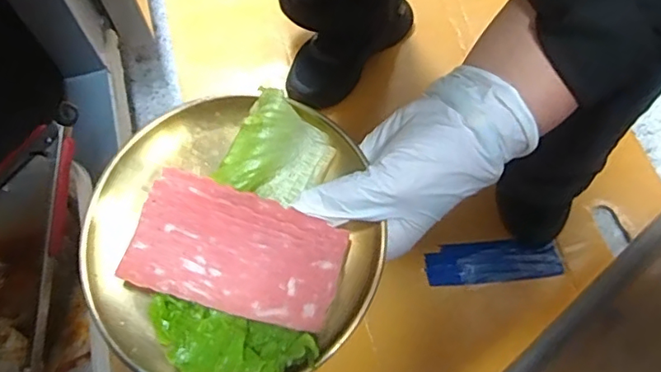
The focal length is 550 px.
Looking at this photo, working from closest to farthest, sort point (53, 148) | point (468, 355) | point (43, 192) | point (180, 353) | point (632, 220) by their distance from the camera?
point (180, 353), point (53, 148), point (43, 192), point (468, 355), point (632, 220)

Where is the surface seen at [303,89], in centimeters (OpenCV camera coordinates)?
(-3.8, -13.6, 78.0)

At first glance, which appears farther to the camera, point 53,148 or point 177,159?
point 53,148

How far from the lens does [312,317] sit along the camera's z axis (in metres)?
0.276

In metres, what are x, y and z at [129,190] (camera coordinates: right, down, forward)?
(-0.116, 0.003, 0.319)

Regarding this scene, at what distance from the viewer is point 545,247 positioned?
0.721m

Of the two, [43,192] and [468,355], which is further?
[468,355]

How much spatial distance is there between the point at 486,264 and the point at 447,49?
472 millimetres

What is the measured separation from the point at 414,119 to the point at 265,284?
0.393 ft

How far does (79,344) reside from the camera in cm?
51.0

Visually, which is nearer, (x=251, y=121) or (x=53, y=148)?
(x=251, y=121)

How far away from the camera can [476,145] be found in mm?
288

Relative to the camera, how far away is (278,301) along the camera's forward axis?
0.280m

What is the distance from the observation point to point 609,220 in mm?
735

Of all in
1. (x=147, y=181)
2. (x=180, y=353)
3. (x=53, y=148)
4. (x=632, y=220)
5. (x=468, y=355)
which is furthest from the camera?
(x=632, y=220)

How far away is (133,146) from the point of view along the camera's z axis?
32.2cm

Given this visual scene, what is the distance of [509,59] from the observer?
295mm

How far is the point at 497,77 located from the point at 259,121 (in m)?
0.131

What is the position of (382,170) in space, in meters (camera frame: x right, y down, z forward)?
(0.027, -0.008, 0.282)

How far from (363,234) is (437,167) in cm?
5.4

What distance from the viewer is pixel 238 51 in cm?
84.3

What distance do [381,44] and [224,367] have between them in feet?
2.108

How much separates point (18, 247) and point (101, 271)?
0.324 m
